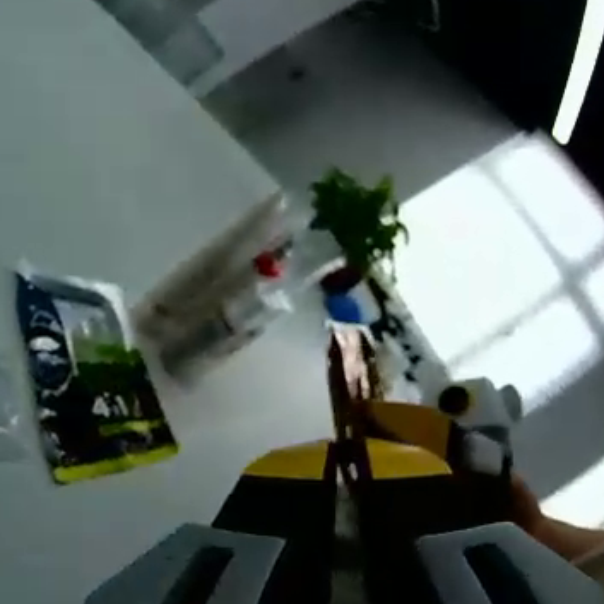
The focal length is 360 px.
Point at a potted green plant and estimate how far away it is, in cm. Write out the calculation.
Location: (360, 216)
Opposite edges: (348, 176), (367, 276)
Size in the image = sqrt((367 - 348)^2 + (276 - 176)^2) = 102 px
Actual size: about 33.4 cm
Depth = focal length * actual size / size in the image = 360 * 33.4 / 102 = 117.9 cm
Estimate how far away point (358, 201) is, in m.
1.128
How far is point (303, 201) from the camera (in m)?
2.727
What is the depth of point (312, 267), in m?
1.122
